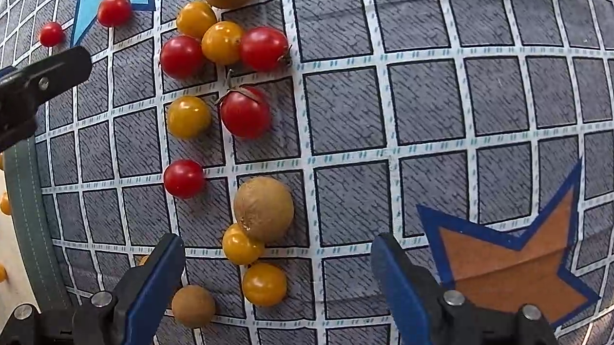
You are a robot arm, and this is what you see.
| the red tomato located at x=244, y=110 grasp width (mm) | 21 |
